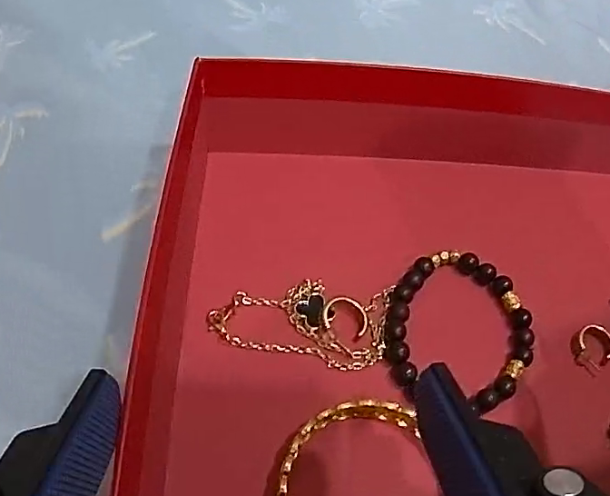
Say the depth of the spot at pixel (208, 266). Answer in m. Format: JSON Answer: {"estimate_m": 0.206}
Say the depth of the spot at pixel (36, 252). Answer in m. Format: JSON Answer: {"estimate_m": 0.207}
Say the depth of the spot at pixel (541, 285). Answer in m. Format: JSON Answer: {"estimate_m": 0.211}
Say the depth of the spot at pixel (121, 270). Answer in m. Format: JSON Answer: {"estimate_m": 0.205}
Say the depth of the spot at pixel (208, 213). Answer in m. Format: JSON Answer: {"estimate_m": 0.222}
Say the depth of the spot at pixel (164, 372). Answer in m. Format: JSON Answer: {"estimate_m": 0.165}
